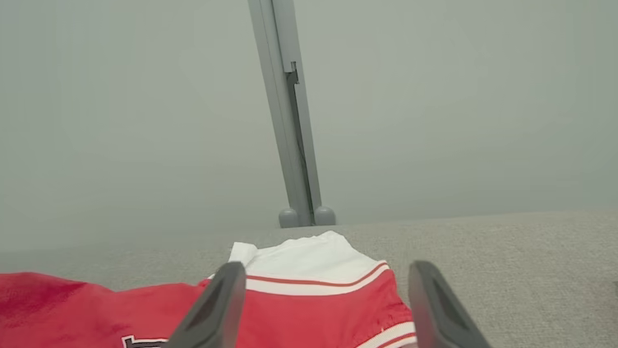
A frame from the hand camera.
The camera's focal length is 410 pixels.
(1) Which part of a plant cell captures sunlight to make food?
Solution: The chloroplast
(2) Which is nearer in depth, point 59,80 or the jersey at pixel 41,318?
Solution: the jersey at pixel 41,318
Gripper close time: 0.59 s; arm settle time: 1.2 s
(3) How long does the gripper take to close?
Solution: 0.59 s
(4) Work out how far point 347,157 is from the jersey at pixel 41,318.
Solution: 54.6 cm
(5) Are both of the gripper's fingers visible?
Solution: Yes, both are visible.
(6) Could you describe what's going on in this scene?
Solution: A gripper's two grey fingers reach in from the bottom edge over a red and white garment spread on a grey surface. Behind it is a plain pale grey-green backdrop with a slanted grey metal post in front of it.
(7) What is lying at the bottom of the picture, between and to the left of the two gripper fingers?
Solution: It is a red and white piece of clothing with striped trim.
